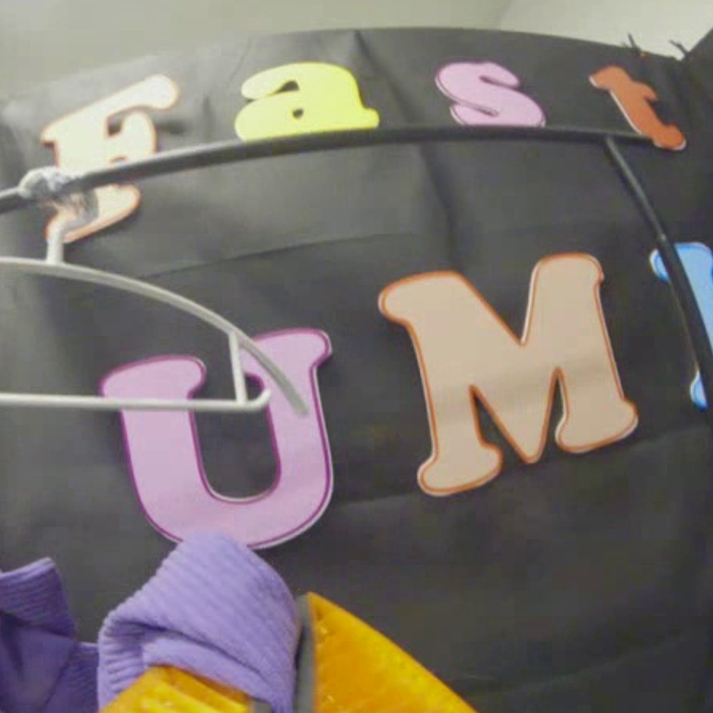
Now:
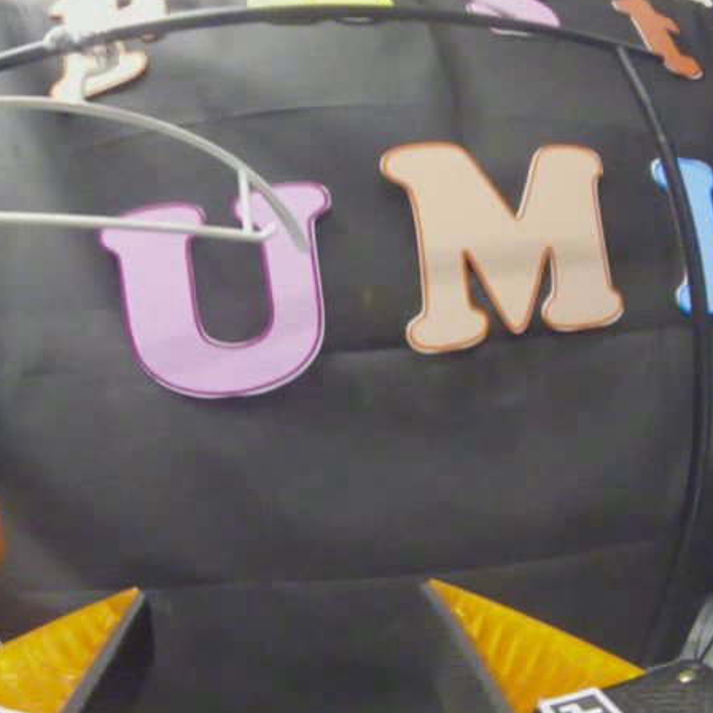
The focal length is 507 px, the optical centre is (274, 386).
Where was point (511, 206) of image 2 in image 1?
[515, 330]
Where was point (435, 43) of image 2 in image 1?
[423, 161]
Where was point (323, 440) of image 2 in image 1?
[340, 589]
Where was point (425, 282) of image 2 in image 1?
[433, 423]
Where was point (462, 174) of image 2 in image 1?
[462, 303]
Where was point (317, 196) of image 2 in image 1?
[316, 343]
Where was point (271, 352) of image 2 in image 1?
[280, 506]
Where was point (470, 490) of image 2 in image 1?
[495, 624]
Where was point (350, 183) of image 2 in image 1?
[350, 324]
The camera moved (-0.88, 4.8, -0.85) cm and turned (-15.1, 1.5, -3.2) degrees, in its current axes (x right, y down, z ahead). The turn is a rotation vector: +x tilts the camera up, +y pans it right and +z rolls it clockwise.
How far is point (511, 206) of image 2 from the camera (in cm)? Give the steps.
Match in image 1: (515, 330)
Lens distortion: too large to triangulate
Estimated depth ≈ 58.9 cm
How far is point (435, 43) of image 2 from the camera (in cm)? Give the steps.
Match in image 1: (423, 161)
Lens distortion: too large to triangulate
Estimated depth ≈ 58.1 cm
